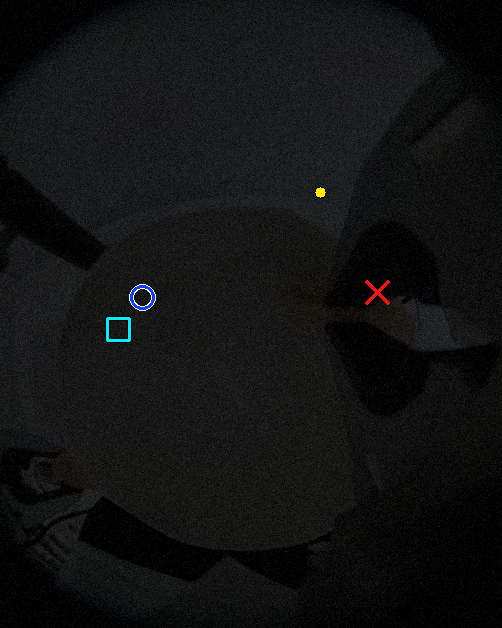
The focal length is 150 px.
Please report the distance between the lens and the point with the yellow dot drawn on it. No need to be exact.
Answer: 0.16 metres
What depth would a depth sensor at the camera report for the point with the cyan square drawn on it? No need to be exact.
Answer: 0.13 metres
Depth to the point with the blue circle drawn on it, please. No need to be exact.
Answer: 0.14 metres
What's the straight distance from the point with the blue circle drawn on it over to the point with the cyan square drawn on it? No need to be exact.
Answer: 0.04 metres
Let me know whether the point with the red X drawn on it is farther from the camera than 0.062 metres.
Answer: yes
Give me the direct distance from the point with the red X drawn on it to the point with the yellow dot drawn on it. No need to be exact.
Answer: 0.17 metres
